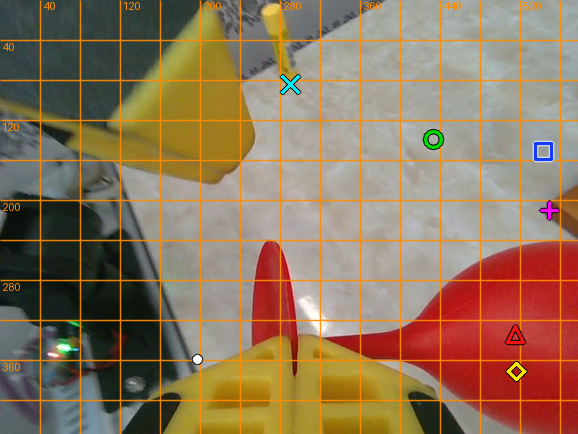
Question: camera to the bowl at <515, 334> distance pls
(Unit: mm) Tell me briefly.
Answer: The bowl at <515, 334> sits about 115 mm away.

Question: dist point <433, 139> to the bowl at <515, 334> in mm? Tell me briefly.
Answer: About 326 mm, straight-line.

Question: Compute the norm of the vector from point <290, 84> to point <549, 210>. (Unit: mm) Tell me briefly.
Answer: The distance is about 362 mm.

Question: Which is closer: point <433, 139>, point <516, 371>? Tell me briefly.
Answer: Point <516, 371> is in front.

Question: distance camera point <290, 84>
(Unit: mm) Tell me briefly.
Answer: The camera is 519 mm from point <290, 84>.

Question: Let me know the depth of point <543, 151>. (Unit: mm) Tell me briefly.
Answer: It's roughly 359 mm from the lens.

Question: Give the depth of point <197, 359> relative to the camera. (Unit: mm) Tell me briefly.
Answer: Close to 325 mm.

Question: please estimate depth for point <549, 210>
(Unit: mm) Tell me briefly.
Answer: It's 315 mm away.

